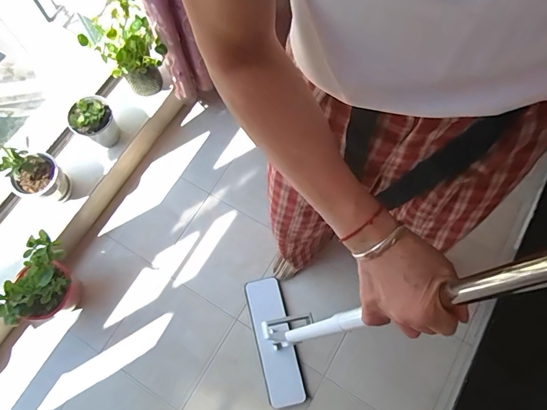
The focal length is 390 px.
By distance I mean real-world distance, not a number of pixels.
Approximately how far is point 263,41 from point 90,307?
3.651 feet

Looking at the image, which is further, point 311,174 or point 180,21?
point 180,21

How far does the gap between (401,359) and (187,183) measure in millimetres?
861

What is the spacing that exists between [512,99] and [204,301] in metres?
1.06

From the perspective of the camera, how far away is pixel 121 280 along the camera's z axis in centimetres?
121.7

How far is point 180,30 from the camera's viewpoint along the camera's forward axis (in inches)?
42.92

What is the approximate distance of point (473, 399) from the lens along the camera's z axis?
118.9 centimetres

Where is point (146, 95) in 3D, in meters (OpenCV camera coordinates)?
(-0.414, -0.359, 1.264)

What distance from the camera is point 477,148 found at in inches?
16.96

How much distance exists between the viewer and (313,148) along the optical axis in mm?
360

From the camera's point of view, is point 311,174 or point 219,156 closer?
point 311,174

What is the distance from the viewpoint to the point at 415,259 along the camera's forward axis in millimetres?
369

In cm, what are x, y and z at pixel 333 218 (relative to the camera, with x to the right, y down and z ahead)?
(5.5, 1.2, 37.1)

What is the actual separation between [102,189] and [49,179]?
0.18 meters

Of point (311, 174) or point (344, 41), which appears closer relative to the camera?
point (344, 41)

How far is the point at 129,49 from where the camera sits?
3.595 feet

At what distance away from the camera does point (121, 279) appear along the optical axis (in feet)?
4.00

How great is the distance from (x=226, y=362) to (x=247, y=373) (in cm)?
6.9

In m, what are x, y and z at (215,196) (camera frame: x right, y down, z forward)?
(-0.196, -0.027, 1.319)

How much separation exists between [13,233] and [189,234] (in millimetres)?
515

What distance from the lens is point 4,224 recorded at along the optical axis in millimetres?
1132

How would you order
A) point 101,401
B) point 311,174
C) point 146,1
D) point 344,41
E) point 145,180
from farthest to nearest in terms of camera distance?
point 145,180
point 101,401
point 146,1
point 311,174
point 344,41

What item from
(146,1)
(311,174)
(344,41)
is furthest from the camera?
(146,1)
